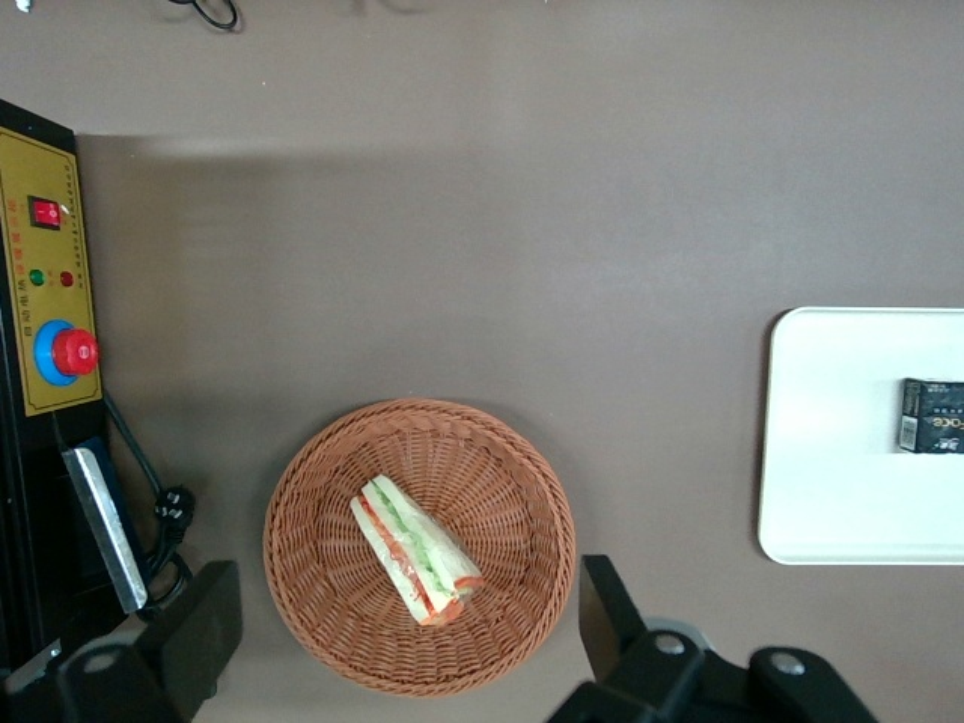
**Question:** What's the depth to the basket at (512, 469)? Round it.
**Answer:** About 58 cm from the camera.

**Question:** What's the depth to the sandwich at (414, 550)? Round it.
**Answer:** About 51 cm from the camera.

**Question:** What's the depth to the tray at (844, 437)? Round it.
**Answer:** About 59 cm from the camera.

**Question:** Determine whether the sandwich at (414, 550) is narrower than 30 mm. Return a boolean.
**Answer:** false

